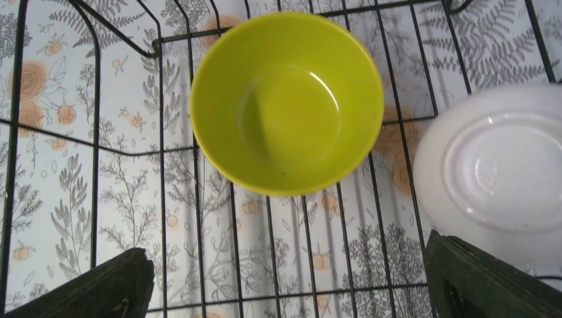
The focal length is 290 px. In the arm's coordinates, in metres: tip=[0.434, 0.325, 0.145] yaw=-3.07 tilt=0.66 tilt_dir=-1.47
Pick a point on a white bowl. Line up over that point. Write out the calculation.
White bowl: pixel (488, 162)
Going straight down, the gripper lands at: (294, 239)
Error right in the image ≈ 0.112 m
Error up in the image ≈ 0.045 m
Image right, in the arm's axes = (cos(yaw), sin(yaw)) = (cos(-3.07), sin(-3.07)) = (-0.997, -0.072)
Image up, in the arm's axes = (-sin(yaw), cos(yaw)) = (0.072, -0.997)
Move = error right × image right + error up × image up = 0.112 × (-0.997, -0.072) + 0.045 × (0.072, -0.997) = (-0.108, -0.053) m
Goal = tip + move = (0.434, 0.325) + (-0.108, -0.053) = (0.326, 0.272) m
Length of the move = √((-0.108)² + (-0.053)²) = 0.120 m
Lined up already (within 0.02 m)? 0.120 ≥ 0.02, so no
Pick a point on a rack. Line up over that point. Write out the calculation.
Rack: pixel (160, 152)
Going straight down, the gripper lands at: (294, 239)
Error right in the image ≈ -0.110 m
Error up in the image ≈ 0.071 m
Image right, in the arm's axes = (cos(yaw), sin(yaw)) = (cos(-3.07), sin(-3.07)) = (-0.997, -0.072)
Image up, in the arm's axes = (-sin(yaw), cos(yaw)) = (0.072, -0.997)
Move = error right × image right + error up × image up = -0.110 × (-0.997, -0.072) + 0.071 × (0.072, -0.997) = (0.115, -0.063) m
Goal = tip + move = (0.434, 0.325) + (0.115, -0.063) = (0.549, 0.262) m
Length of the move = √(0.115² + (-0.063)²) = 0.131 m
Lined up already (within 0.02 m)? 0.131 ≥ 0.02, so no
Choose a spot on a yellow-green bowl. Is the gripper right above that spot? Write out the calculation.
Yellow-green bowl: pixel (287, 103)
Going straight down, the gripper lands at: (294, 239)
Error right in the image ≈ -0.003 m
Error up in the image ≈ 0.098 m
Image right, in the arm's axes = (cos(yaw), sin(yaw)) = (cos(-3.07), sin(-3.07)) = (-0.997, -0.072)
Image up, in the arm's axes = (-sin(yaw), cos(yaw)) = (0.072, -0.997)
Move = error right × image right + error up × image up = -0.003 × (-0.997, -0.072) + 0.098 × (0.072, -0.997) = (0.010, -0.097) m
Goal = tip + move = (0.434, 0.325) + (0.010, -0.097) = (0.444, 0.228) m
Length of the move = √(0.010² + (-0.097)²) = 0.098 m
Lined up (within 0.02 m)? 0.098 ≥ 0.02, so no
